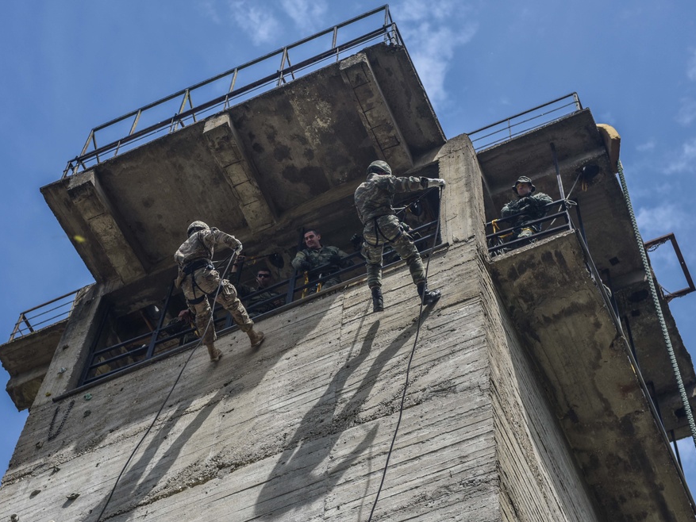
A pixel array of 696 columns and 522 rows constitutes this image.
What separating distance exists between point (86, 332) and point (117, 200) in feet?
7.56

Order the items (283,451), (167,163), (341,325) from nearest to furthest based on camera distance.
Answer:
1. (283,451)
2. (341,325)
3. (167,163)

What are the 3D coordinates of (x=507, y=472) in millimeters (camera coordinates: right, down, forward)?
(1282, 1700, 7877)

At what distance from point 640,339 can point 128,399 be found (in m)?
7.86

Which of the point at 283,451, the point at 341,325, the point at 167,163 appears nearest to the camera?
the point at 283,451

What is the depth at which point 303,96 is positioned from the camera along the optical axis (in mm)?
14572

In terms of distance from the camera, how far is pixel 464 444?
8.06 m

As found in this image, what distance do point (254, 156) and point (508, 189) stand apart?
13.2 feet

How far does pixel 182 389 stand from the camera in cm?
1131

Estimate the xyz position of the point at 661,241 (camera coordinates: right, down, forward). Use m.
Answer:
(5.14, -0.32, 16.08)

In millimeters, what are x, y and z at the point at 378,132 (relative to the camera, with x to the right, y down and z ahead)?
(464, -1921, 14670)

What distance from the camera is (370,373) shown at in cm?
966

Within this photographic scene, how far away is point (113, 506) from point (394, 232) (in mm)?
4186

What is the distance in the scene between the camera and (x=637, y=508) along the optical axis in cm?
1191

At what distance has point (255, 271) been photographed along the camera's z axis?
50.7ft

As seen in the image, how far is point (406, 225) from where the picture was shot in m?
11.8

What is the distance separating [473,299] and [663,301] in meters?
6.64

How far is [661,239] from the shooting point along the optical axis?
16084mm

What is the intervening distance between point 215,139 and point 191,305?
3.61 m

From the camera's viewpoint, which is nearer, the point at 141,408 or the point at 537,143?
the point at 141,408

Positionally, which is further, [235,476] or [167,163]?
[167,163]

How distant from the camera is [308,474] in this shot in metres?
8.53

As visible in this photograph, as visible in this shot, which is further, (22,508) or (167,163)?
(167,163)
